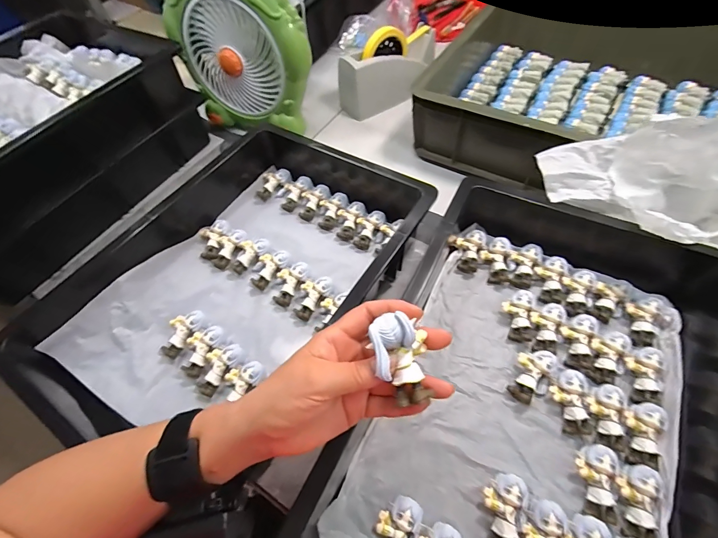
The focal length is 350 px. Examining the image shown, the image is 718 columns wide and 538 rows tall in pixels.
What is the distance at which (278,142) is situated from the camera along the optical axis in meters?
0.562

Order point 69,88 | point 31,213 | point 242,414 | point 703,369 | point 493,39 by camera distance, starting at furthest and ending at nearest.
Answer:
point 493,39 > point 69,88 > point 31,213 > point 703,369 > point 242,414

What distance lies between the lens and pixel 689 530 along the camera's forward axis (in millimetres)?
304

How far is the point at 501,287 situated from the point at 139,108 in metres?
0.579

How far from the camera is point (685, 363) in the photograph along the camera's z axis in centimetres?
38.0

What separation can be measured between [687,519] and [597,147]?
387mm

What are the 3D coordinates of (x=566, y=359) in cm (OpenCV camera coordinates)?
(24.1, 10.5, 40.4)

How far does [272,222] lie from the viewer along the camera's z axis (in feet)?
1.795

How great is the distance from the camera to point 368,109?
67.6cm

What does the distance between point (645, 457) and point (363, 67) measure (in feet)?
2.161

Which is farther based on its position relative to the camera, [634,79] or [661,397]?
[634,79]

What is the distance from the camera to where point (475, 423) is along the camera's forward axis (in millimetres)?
376

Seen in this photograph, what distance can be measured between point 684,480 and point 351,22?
0.958 meters

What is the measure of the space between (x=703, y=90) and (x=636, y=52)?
0.136 m

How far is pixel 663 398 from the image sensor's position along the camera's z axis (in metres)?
0.373

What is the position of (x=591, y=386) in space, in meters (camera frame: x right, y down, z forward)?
(0.257, 0.130, 0.384)

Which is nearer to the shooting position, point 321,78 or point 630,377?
point 630,377

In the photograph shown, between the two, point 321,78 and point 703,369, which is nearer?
point 703,369

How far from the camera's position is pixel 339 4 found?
0.793 metres

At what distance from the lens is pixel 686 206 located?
397 millimetres

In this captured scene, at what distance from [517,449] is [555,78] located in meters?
0.652

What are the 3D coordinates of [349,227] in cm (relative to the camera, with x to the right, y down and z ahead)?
(-1.4, -6.1, 51.1)

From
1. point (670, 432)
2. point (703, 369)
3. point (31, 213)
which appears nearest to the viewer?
point (670, 432)
